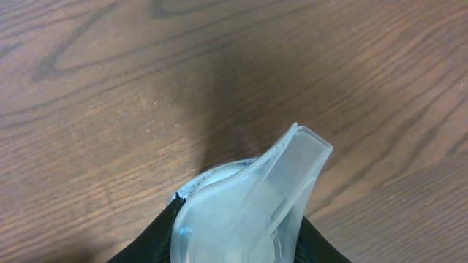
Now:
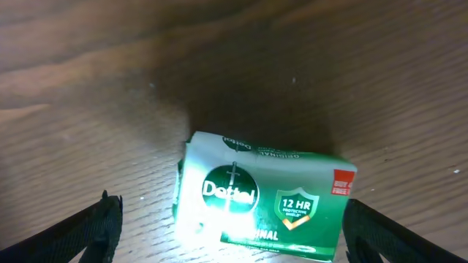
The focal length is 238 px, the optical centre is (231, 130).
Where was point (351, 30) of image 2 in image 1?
[356, 217]
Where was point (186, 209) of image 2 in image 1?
out of view
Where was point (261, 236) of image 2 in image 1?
out of view
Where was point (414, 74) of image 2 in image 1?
[402, 240]
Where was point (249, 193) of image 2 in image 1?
out of view
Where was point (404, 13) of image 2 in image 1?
[385, 204]
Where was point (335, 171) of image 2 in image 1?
out of view
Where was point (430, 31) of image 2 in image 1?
[404, 213]
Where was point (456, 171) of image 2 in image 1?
out of view
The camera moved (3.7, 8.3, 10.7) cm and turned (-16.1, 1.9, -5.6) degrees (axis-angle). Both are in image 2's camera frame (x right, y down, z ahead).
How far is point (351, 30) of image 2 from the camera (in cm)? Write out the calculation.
Same point in image 1: (356, 217)
Lens distortion: small
With the camera's turn undone = (356, 217) rotated by (16.1, -1.9, 5.6) degrees = (333, 156)
Parallax in y = 156 - 30 = 126 px
Pixels from centre = 156 - 130 = 26 px
Depth = (focal length * move down - pixels from centre * move ahead) / parallax = (238 * 8.3 - 26 * 10.7) / 126 = (1975.4 - 278.2) / 126 = 1697.2 / 126 = 13.5 cm
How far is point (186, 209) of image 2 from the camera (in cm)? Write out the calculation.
Same point in image 1: out of view, so can't triangulate
Estimated depth: about 11.5 cm
